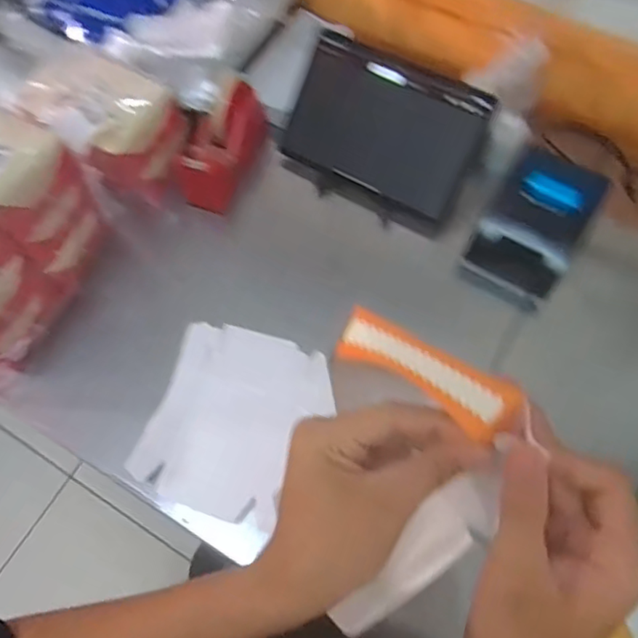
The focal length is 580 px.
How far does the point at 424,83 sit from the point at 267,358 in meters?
0.38

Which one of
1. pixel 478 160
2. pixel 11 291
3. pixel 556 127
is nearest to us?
pixel 11 291

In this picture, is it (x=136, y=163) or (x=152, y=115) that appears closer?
(x=152, y=115)

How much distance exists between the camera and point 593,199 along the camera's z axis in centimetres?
63.6

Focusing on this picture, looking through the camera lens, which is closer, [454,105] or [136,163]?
[454,105]

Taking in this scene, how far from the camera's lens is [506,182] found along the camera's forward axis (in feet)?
2.23

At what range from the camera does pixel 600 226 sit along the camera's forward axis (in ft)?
2.56

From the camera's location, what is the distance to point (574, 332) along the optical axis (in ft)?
2.67

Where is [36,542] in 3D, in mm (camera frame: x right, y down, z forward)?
(-709, 561, 1445)

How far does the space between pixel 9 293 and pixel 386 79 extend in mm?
501

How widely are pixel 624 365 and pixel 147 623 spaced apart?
685 millimetres

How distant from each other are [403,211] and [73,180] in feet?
1.29

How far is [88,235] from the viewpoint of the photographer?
705mm

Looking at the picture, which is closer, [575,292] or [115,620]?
[115,620]

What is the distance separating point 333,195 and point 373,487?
1.740 ft

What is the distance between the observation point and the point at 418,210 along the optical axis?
72.5 cm

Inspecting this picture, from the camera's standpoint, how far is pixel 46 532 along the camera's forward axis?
1.46 m

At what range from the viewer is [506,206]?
678 mm

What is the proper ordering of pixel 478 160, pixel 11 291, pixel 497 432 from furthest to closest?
pixel 478 160
pixel 11 291
pixel 497 432

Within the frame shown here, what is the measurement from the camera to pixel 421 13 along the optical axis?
779 mm

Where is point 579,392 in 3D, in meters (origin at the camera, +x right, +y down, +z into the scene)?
(0.366, 0.104, 0.809)

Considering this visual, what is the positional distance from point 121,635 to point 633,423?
2.247ft

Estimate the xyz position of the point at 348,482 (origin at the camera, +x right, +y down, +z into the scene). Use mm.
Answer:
(15, 82, 289)
